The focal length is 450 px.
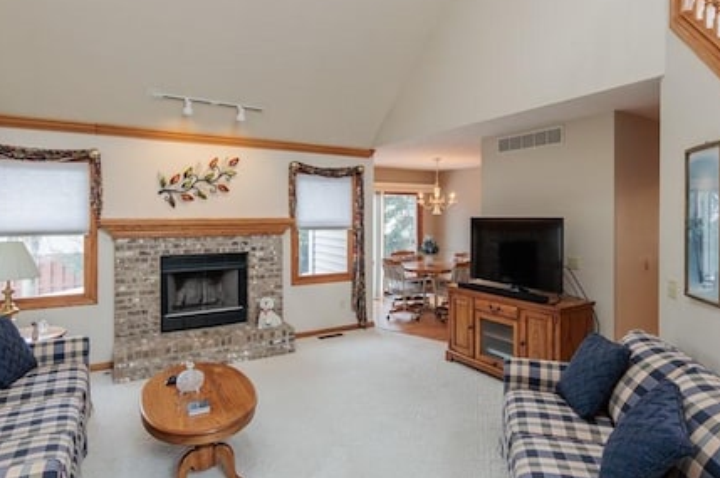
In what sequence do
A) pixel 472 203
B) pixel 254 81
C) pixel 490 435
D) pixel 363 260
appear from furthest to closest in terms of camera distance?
pixel 472 203 > pixel 363 260 > pixel 254 81 > pixel 490 435

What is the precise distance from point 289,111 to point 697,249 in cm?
414

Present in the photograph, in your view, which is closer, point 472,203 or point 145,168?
point 145,168

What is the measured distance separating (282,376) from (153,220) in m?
2.18

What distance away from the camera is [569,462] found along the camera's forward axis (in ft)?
6.73

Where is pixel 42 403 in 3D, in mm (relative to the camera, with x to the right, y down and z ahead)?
(-1835, 946, 2671)

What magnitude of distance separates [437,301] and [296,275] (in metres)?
2.57

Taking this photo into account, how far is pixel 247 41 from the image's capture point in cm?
423

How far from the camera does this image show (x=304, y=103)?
5152 millimetres

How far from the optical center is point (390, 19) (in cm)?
441

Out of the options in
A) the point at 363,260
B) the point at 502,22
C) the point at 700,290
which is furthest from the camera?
the point at 363,260

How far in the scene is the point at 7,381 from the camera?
2.89 meters

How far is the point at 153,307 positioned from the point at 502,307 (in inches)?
144

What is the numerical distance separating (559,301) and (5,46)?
521cm

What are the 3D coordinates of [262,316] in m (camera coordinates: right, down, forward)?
(-1.16, 0.91, 5.42)

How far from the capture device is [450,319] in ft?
16.1

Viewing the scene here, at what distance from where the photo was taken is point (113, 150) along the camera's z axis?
4738 millimetres

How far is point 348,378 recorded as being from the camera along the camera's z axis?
438cm

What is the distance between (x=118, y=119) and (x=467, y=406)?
4.37 m

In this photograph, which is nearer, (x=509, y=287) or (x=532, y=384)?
(x=532, y=384)

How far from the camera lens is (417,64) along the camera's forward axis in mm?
5043

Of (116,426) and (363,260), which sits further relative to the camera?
(363,260)

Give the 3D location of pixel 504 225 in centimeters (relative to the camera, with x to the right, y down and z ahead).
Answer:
(146, -14, 448)
